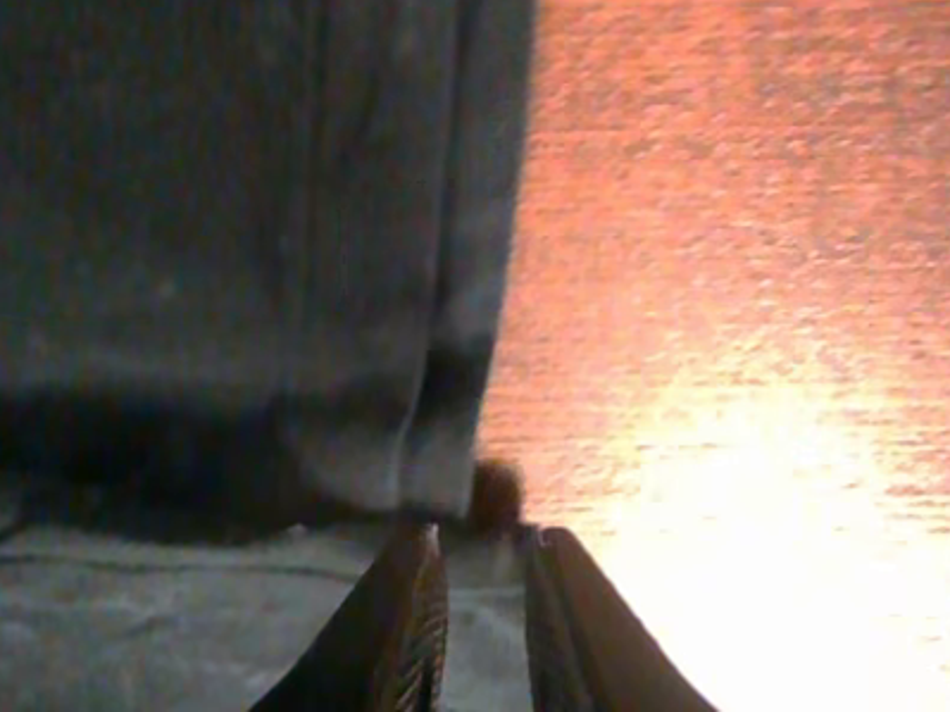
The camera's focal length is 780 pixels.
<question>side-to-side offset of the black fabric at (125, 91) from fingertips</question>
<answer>For the black fabric at (125, 91): 5.6 cm left.</answer>
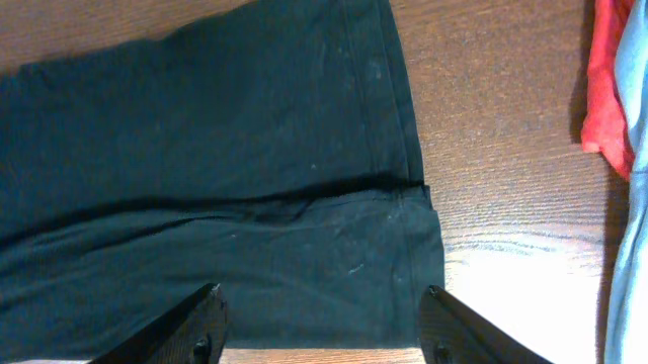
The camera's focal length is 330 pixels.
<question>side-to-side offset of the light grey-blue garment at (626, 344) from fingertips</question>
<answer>For the light grey-blue garment at (626, 344): 20.3 cm right.</answer>
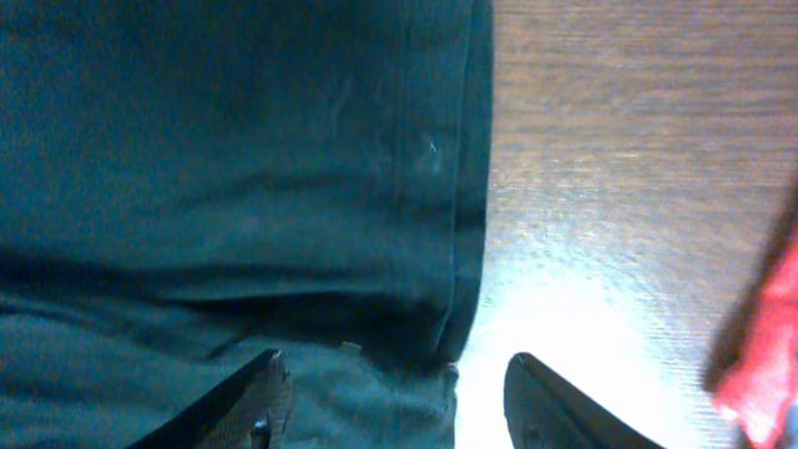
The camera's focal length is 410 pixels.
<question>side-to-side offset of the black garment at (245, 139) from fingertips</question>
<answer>For the black garment at (245, 139): 5.7 cm left.</answer>
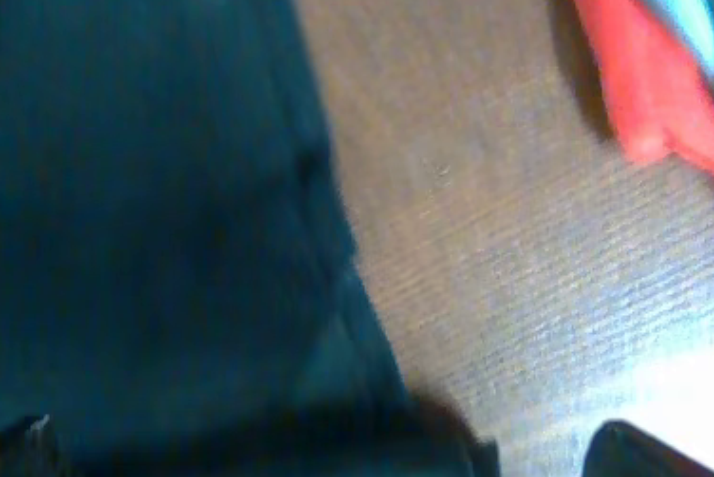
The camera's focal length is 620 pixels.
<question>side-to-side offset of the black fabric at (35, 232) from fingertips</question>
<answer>For the black fabric at (35, 232): 7.9 cm left.</answer>
